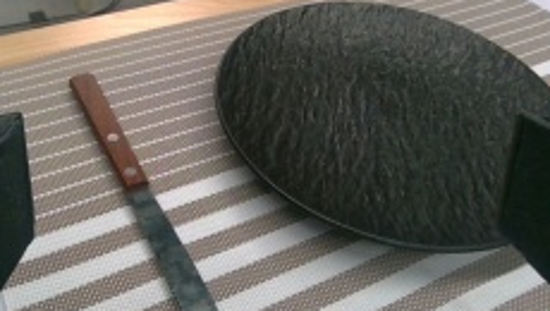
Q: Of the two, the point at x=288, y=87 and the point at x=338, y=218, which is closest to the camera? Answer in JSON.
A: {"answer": "point at x=338, y=218"}
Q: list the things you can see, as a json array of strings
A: ["black textured plate", "knife or spatula with a wooden handle", "striped woven placemat", "gripper fingers"]
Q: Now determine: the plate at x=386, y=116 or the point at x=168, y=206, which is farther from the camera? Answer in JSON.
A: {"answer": "plate at x=386, y=116"}
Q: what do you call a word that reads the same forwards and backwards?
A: a palindrome
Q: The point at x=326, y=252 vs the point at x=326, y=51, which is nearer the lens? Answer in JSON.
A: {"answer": "point at x=326, y=252"}
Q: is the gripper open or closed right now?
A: it's open
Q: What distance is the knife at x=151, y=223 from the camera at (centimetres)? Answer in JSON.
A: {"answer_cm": 25.3}
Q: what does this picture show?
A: a black textured round plate and a flat-bladed utensil with a wooden handle sit on a brown and white striped mat, with dark gripper fingers at either side.
